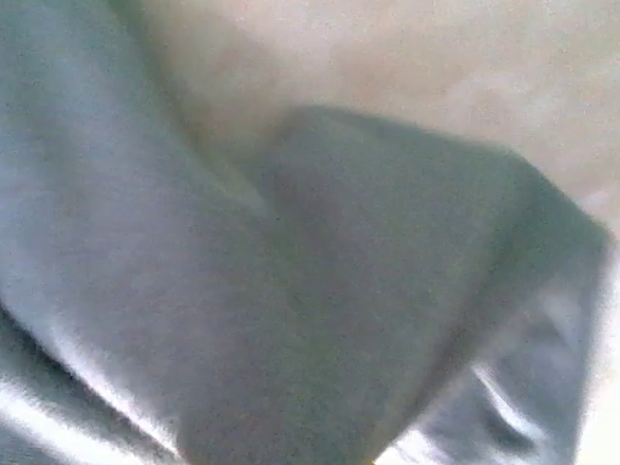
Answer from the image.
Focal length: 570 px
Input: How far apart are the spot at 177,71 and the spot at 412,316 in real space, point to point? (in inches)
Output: Around 3.7 inches
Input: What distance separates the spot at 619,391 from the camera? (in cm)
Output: Around 14.5 centimetres
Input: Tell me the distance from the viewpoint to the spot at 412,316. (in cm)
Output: Around 13.8 centimetres
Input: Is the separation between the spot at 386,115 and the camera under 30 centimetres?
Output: Yes
